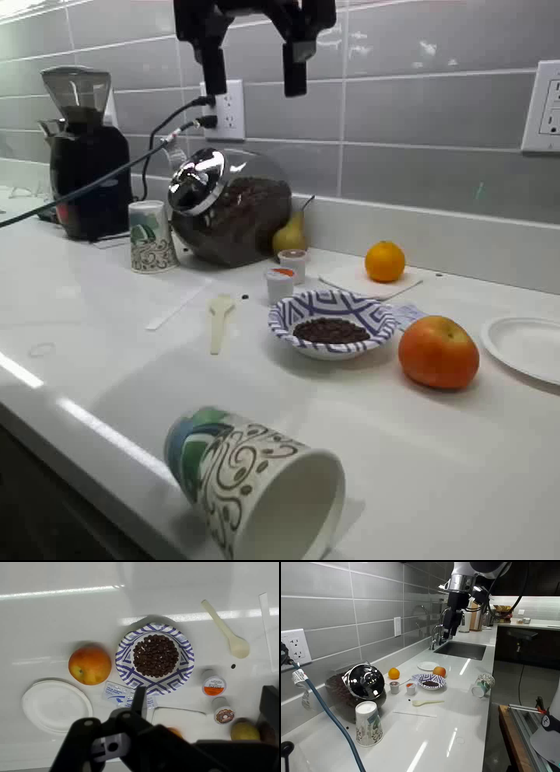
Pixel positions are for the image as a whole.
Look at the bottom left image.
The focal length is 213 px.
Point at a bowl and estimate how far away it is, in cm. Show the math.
Location: (186, 655)
Endpoints: (119, 676), (190, 643)
Size in the image = sqrt((190 - 119)^2 + (676 - 643)^2) = 78 px
True size ≈ 15.2 cm
Depth = focal length * true size / size in the image = 213 * 15.2 / 78 = 41.5 cm
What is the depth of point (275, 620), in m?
0.423
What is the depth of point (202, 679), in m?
0.457
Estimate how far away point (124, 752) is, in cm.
11.6
